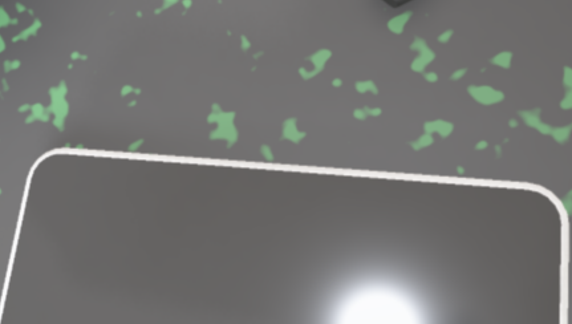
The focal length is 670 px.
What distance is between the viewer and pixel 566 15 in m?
0.186

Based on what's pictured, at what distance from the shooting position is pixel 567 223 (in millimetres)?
166

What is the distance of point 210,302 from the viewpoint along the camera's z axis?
0.174 metres

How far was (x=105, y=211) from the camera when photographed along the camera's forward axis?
185 millimetres

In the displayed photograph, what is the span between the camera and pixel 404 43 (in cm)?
19.2

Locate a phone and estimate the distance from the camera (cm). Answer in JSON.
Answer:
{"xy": [286, 306], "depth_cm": 17.1}

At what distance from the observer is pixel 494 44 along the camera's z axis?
0.188 meters
